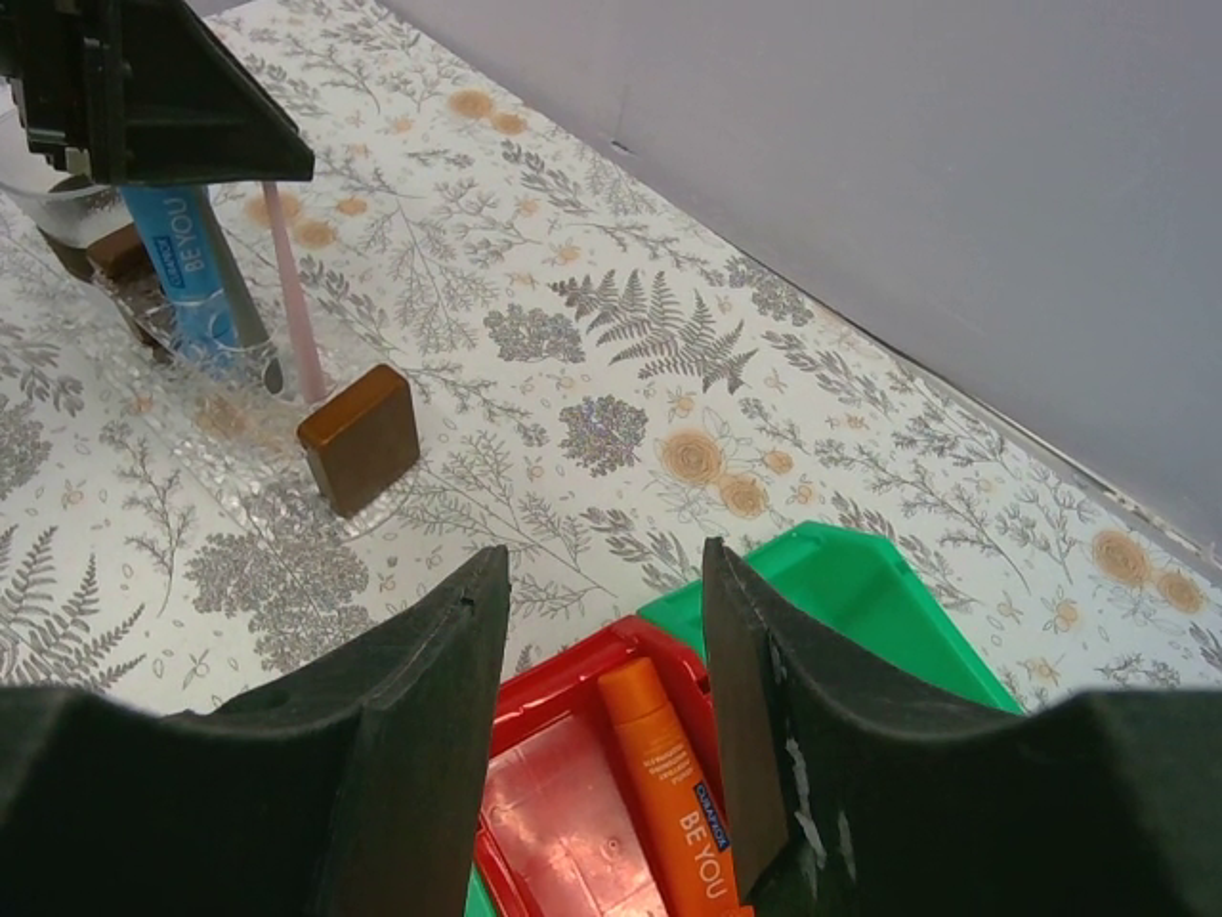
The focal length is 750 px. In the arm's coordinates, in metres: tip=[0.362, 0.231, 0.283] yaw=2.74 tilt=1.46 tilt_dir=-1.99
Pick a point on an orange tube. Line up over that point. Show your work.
Orange tube: at (669, 778)
Going straight down, the gripper lands at: (540, 799)
Error right in the picture ≈ 0.056 m
Error up in the picture ≈ 0.004 m
Picture right, in the arm's axes = (cos(yaw), sin(yaw)) = (cos(2.74), sin(2.74)) = (-0.920, 0.391)
Picture up, in the arm's axes = (-sin(yaw), cos(yaw)) = (-0.391, -0.920)
Move = error right · picture right + error up · picture up = 0.056 · (-0.920, 0.391) + 0.004 · (-0.391, -0.920) = (-0.053, 0.018) m
Target = tip + move = (0.362, 0.231) + (-0.053, 0.018) = (0.309, 0.249) m
Distance to move = √((-0.053)² + 0.018²) = 0.056 m
Lined up before the move (within 0.02 m)? 0.056 ≥ 0.02, so no
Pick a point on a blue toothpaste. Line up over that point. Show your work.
Blue toothpaste: at (172, 228)
Going straight down, the gripper lands at: (540, 799)
Error right in the picture ≈ -0.204 m
Error up in the picture ≈ 0.240 m
Picture right, in the arm's axes = (cos(yaw), sin(yaw)) = (cos(2.74), sin(2.74)) = (-0.920, 0.391)
Picture up, in the arm's axes = (-sin(yaw), cos(yaw)) = (-0.391, -0.920)
Move = error right · picture right + error up · picture up = -0.204 · (-0.920, 0.391) + 0.240 · (-0.391, -0.920) = (0.094, -0.301) m
Target = tip + move = (0.362, 0.231) + (0.094, -0.301) = (0.456, -0.070) m
Distance to move = √(0.094² + (-0.301)²) = 0.315 m
Lined up before the move (within 0.02 m)? 0.315 ≥ 0.02, so no
